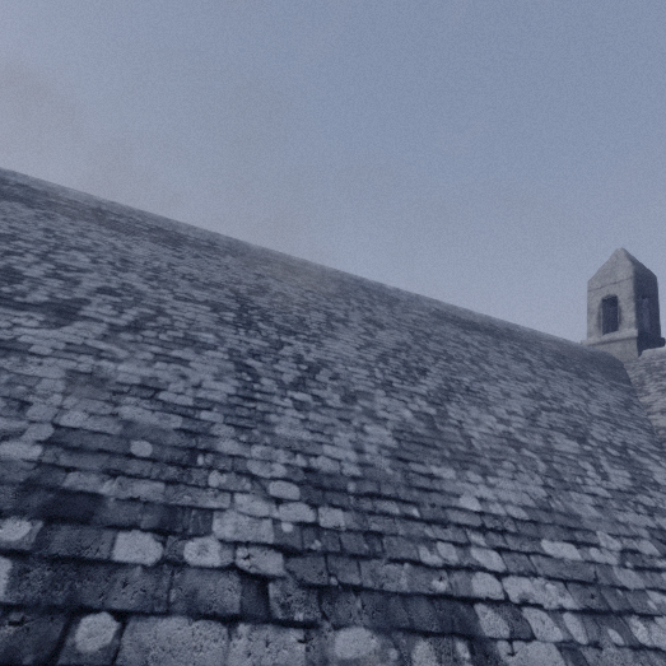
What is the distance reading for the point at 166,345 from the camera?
5479 millimetres

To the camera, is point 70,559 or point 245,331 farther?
point 245,331

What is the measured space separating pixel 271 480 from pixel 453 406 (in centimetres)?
386

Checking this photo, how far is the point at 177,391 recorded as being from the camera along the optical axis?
478cm

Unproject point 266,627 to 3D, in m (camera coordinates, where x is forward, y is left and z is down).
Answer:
(3.04, 0.50, 2.20)

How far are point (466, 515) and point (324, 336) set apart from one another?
3764 millimetres

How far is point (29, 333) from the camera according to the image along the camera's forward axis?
4.70 m

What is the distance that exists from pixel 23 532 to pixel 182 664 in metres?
1.51

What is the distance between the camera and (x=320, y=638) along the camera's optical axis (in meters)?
3.12

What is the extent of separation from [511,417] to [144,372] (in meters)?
6.14

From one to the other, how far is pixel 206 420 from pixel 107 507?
1.40m

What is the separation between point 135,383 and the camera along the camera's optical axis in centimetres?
462

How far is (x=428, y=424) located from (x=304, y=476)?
2512mm

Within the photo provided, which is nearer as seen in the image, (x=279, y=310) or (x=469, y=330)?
(x=279, y=310)

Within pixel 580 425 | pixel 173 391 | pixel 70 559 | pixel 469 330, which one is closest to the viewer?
pixel 70 559

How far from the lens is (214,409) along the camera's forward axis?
4.77 m

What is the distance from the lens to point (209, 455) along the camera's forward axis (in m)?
4.18

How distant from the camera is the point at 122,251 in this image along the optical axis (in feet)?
25.4

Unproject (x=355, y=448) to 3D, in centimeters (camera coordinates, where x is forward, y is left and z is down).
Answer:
(514, -27, 145)

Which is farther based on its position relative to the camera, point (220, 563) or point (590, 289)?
point (590, 289)

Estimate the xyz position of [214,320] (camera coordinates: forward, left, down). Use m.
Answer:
(6.60, 1.96, -0.21)

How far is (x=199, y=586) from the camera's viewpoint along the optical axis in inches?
122

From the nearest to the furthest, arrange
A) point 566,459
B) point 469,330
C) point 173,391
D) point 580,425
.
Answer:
1. point 173,391
2. point 566,459
3. point 580,425
4. point 469,330
